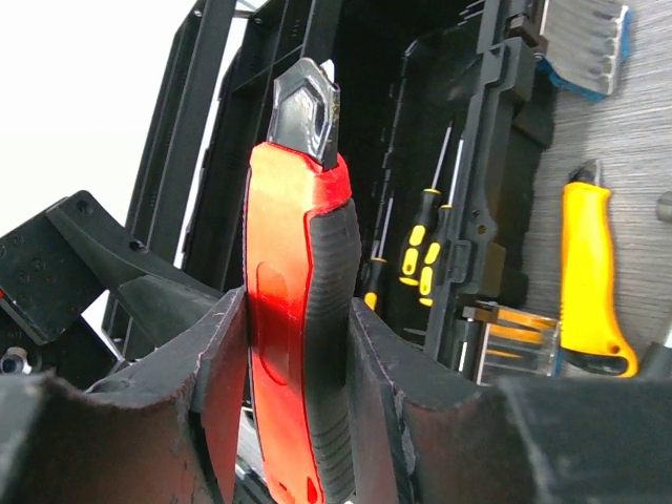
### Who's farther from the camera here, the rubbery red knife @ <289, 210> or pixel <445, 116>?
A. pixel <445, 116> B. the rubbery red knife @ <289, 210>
A

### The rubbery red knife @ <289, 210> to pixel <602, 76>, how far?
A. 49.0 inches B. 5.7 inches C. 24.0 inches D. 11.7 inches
D

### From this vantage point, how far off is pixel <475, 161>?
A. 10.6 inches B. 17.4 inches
A

